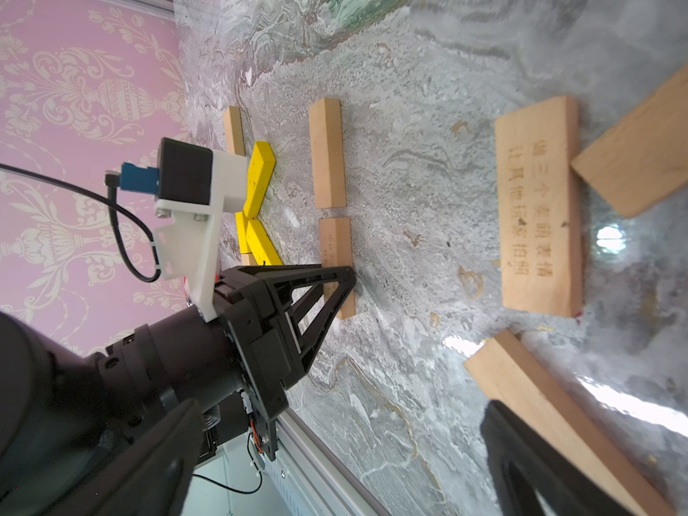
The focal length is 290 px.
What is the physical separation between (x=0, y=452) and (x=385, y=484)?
239 millimetres

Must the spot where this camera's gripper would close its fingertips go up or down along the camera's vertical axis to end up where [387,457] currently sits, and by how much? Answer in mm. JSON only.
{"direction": "down", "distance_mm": 96}

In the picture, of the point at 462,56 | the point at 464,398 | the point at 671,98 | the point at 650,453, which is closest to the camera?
the point at 671,98

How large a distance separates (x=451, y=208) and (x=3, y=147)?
31.06 inches

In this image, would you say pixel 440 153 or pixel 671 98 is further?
pixel 440 153

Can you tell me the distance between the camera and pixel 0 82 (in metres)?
0.507

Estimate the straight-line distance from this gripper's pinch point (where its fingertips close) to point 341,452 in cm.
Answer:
22.9

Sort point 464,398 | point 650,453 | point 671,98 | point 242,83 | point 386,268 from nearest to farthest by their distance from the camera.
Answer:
point 671,98
point 650,453
point 464,398
point 386,268
point 242,83

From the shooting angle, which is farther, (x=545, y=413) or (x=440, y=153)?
(x=440, y=153)

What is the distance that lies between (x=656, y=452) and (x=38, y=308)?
0.844 m

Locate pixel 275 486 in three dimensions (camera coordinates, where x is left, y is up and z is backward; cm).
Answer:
(10.7, -33.3, -45.6)

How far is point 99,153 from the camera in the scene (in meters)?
0.595

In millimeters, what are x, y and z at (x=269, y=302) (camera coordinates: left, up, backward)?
(43, -23, -166)

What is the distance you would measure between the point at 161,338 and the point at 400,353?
0.148 meters

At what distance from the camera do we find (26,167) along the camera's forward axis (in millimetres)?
535

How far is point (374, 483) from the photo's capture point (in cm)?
24.8

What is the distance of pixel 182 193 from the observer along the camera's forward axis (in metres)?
0.154

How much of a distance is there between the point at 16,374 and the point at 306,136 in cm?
23.1

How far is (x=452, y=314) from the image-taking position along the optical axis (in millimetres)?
166

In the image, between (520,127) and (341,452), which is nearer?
(520,127)

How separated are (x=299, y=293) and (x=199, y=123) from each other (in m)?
0.437

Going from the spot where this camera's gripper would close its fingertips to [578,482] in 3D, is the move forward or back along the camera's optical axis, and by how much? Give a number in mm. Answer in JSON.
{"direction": "back", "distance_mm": 31}

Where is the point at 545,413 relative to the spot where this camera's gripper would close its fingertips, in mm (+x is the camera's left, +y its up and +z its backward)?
(-84, -10, -25)

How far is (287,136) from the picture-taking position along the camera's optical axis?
11.35 inches

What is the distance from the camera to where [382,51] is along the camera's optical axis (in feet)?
0.587

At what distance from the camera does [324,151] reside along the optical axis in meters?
0.216

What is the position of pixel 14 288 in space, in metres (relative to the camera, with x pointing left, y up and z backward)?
(0.625, -0.054, -0.537)
